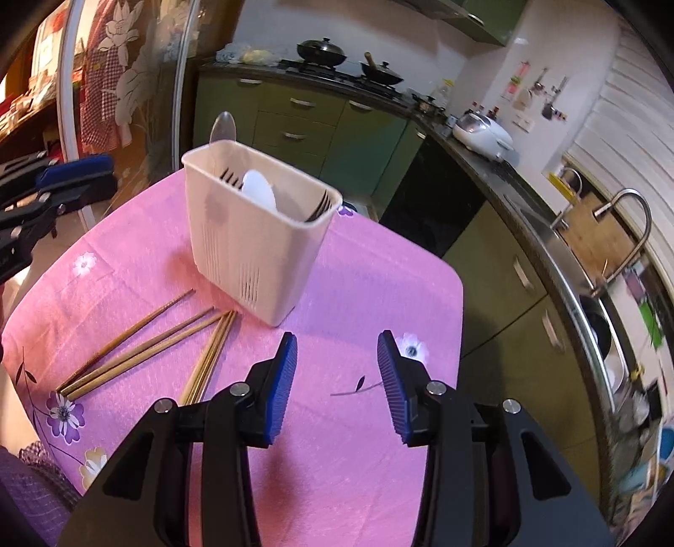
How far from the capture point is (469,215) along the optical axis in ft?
2.788

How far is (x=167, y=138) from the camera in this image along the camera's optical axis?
99.9cm

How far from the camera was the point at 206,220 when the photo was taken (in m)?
0.218

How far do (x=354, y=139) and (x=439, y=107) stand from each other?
70.7 cm

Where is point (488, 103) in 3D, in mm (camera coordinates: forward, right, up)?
(1239, 1051, 1195)

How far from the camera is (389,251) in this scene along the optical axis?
0.444 metres

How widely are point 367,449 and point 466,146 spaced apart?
1.378 m

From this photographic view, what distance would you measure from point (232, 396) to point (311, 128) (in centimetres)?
158.4

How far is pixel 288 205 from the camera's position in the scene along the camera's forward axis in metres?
0.236

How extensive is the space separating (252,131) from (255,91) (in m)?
0.261

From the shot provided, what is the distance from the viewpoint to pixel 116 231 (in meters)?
0.287

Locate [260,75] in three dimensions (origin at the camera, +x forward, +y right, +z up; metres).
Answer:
(1.052, -0.403, 1.099)

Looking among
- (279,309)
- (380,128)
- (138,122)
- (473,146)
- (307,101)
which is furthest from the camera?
(380,128)

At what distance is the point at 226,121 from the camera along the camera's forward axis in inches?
8.04

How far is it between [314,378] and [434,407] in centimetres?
21.8

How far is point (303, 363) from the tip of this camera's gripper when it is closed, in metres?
0.160

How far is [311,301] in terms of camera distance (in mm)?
329

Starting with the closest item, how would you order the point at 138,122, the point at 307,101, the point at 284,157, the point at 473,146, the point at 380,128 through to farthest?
the point at 138,122 → the point at 473,146 → the point at 307,101 → the point at 380,128 → the point at 284,157

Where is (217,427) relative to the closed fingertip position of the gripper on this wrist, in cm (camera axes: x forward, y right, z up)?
(-6.8, -3.5, -0.8)

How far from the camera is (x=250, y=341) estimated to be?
10.63 inches

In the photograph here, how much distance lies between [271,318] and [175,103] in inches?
53.49

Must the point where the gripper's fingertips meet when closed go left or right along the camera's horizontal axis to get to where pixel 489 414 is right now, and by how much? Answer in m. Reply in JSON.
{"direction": "right", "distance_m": 0.047}

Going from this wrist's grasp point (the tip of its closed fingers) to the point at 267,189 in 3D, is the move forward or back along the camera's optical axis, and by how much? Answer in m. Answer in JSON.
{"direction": "forward", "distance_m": 0.078}

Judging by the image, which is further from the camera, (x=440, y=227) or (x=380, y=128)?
(x=380, y=128)

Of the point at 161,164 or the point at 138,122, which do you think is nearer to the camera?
the point at 138,122

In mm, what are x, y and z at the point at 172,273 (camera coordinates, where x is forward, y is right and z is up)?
(285, -207, 5)

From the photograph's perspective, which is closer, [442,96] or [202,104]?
[202,104]
